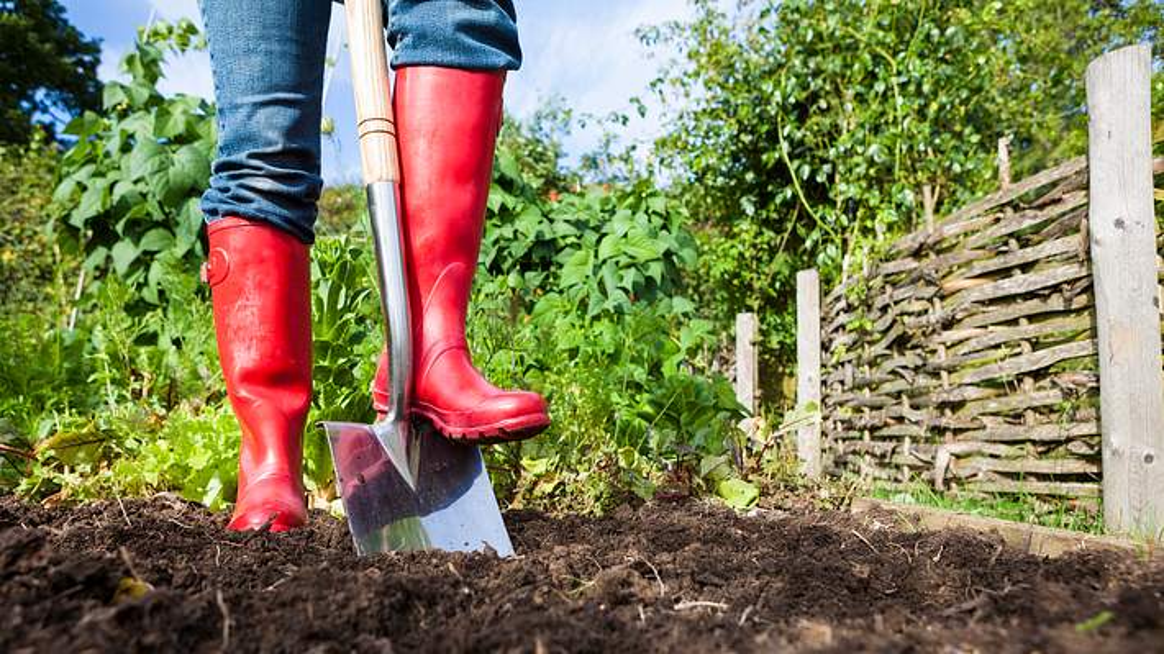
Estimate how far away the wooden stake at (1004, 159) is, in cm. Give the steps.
Endpoints: (1003, 136), (1005, 188)
Real size ≈ 29.5 cm
Size in the image = √((1005 - 1003)² + (188 - 136)²) = 52 px
Focal length ≈ 800 px
Distance from the camera = focal length · real size / size in the image = 800 · 29.5 / 52 = 453.8 cm
